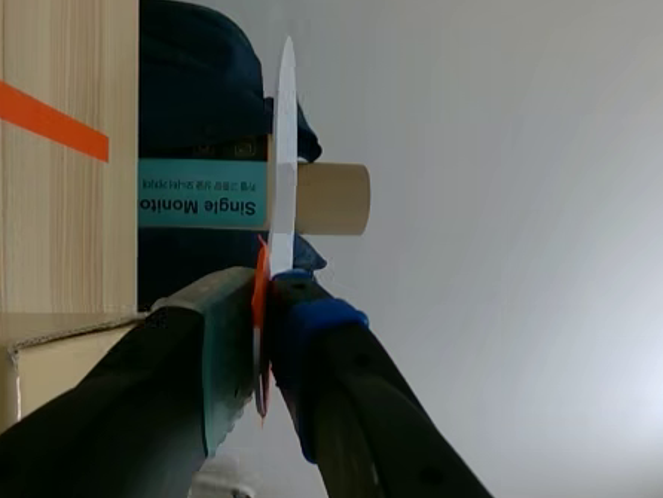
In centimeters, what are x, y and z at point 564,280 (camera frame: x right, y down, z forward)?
(52.7, 7.2, 132.3)

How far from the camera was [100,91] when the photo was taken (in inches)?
16.78

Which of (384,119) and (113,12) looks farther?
(384,119)

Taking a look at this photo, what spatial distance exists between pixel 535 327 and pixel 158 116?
3.822ft

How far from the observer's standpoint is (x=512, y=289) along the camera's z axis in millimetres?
1357

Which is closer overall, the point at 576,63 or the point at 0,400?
the point at 0,400

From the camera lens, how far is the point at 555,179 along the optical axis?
1.14 meters

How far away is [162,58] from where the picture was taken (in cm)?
56.1

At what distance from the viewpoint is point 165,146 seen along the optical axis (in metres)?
0.56

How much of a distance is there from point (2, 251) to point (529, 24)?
877 millimetres

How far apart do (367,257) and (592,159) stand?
50.0cm

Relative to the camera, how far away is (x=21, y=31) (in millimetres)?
325

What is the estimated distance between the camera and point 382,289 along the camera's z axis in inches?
54.84

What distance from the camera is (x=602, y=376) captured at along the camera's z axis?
157.0cm

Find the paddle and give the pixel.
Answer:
[283, 147]

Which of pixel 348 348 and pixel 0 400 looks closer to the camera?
pixel 348 348

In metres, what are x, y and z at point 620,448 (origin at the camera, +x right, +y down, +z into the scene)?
(0.921, 0.635, 1.828)

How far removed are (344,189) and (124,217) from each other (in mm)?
242
